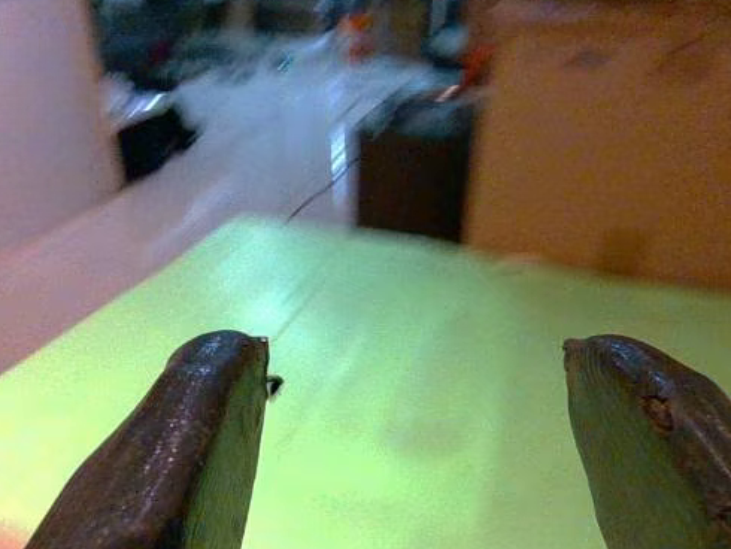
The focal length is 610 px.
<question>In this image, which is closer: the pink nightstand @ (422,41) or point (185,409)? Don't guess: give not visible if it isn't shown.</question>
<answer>not visible</answer>
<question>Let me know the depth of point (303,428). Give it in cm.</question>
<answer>40.8 cm</answer>
